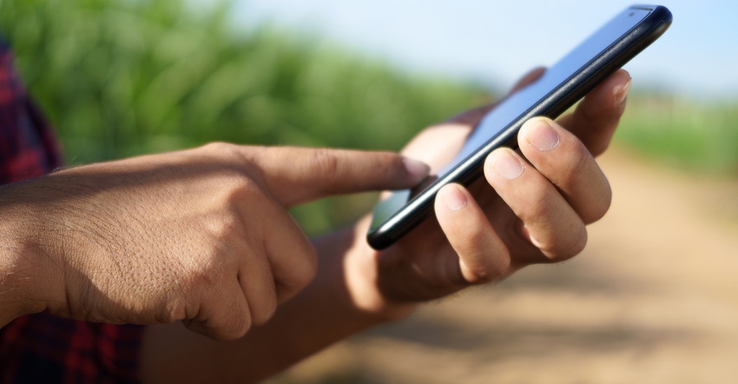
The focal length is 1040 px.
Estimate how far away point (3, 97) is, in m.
0.521
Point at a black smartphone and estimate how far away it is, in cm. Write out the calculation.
Location: (525, 107)
Edge pixels: (366, 237), (663, 8)
Size in the image = √((663 - 366)² + (237 - 8)²) = 375 px
Physical size ≈ 14.5 cm
Distance from the camera = focal length · physical size / size in the image = 1040 · 14.5 / 375 = 40.2 cm
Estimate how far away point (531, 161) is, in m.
0.391
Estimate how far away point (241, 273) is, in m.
0.385
